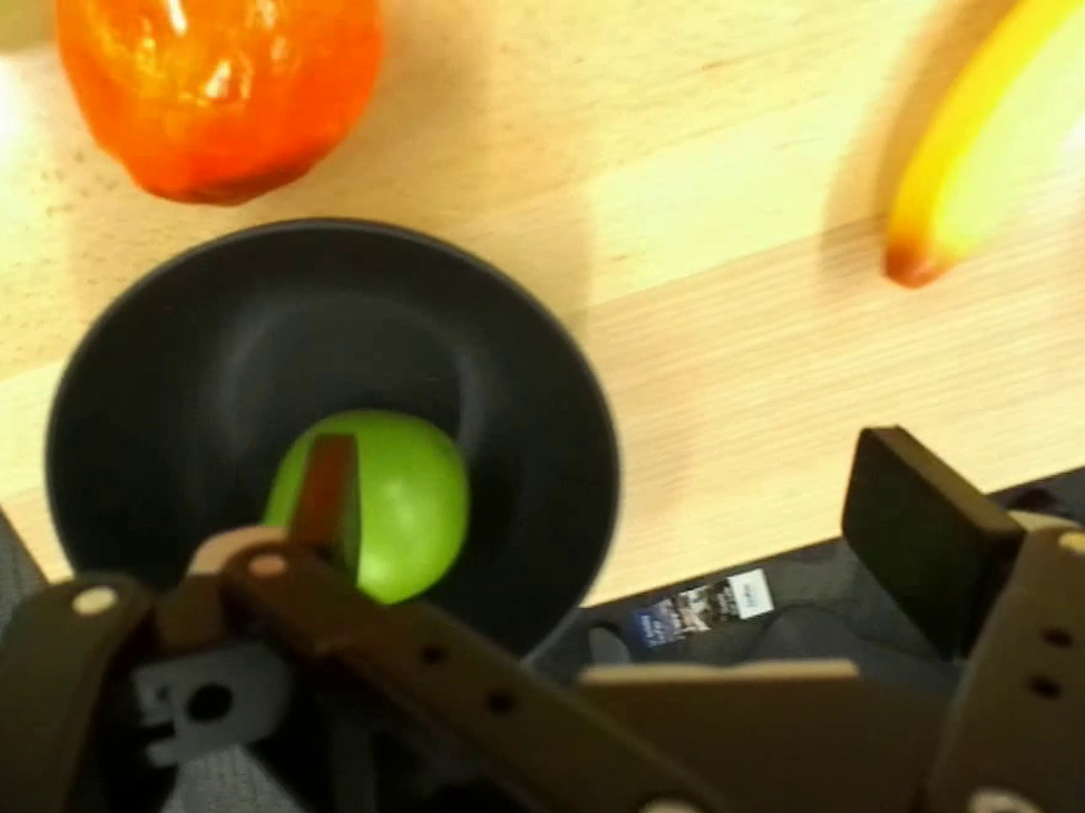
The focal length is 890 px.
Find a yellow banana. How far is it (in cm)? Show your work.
Pixel: (1063, 44)
Endpoints: (966, 68), (1057, 150)
Size in pixels = √((1057 − 966)² + (150 − 68)²) = 122 px
Real size ≈ 4.0 cm
Depth = focal length × real size / size in pixels = 890 × 4.0 / 122 = 29.2 cm
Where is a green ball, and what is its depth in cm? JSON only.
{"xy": [413, 485], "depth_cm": 27.2}
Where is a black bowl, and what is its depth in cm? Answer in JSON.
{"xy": [316, 318], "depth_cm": 30.3}
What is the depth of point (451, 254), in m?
0.24
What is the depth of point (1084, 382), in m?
0.32
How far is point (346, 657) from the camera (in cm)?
9.1
